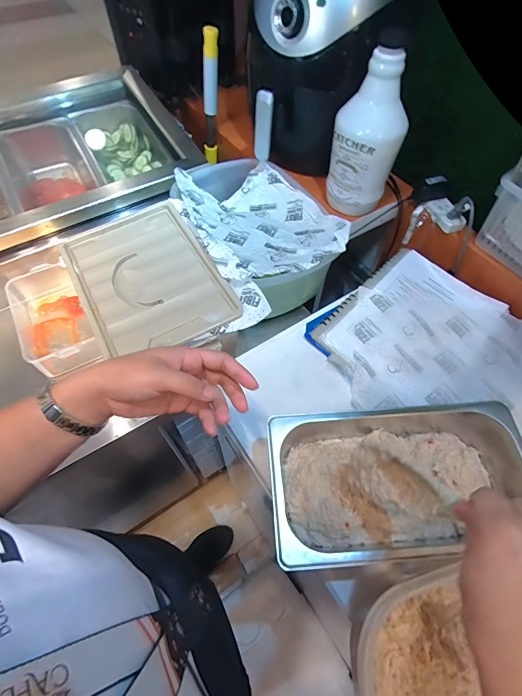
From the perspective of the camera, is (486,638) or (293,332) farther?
(293,332)

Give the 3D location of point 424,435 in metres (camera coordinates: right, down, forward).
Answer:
(0.233, 0.125, 0.506)

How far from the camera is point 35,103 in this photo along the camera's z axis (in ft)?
2.67

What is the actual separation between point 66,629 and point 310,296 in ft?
2.11

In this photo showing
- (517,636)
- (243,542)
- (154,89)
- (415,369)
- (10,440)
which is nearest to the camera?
(517,636)

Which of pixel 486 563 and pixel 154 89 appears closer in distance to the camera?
pixel 486 563

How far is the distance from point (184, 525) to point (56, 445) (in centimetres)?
102.3

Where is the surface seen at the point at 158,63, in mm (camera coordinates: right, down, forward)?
(-254, -708, 881)

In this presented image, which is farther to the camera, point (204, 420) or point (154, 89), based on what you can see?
point (154, 89)

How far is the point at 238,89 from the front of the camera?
1049mm

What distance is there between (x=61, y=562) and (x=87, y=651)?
1.90 inches

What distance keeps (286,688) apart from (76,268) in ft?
3.21

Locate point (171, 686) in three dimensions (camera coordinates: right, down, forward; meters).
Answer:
(-0.050, 0.189, 0.198)

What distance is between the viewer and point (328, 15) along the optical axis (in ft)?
1.99

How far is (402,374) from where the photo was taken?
595 mm

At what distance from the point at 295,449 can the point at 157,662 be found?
312 millimetres

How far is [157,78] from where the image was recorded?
90.9 cm

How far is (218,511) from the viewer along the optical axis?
1.25 meters

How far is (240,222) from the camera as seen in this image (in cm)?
71.3

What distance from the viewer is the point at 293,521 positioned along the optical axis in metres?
0.45

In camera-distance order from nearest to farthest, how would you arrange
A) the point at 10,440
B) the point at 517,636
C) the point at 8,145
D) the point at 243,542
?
the point at 517,636
the point at 10,440
the point at 8,145
the point at 243,542

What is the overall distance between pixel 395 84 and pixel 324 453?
0.59 m

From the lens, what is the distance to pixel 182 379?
1.074ft
